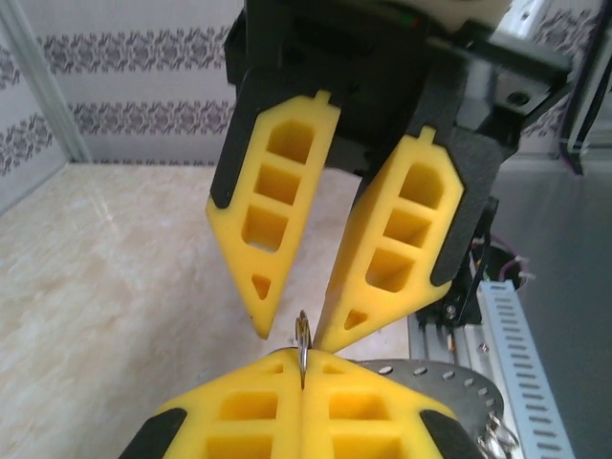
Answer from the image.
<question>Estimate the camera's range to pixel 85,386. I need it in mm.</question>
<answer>396</answer>
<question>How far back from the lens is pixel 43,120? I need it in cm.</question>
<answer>80.2</answer>
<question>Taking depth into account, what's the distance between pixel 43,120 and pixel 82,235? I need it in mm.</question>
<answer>372</answer>
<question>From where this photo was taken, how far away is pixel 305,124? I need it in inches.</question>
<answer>3.9</answer>
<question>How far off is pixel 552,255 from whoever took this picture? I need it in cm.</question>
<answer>49.5</answer>
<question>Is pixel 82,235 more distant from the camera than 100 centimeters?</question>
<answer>no</answer>
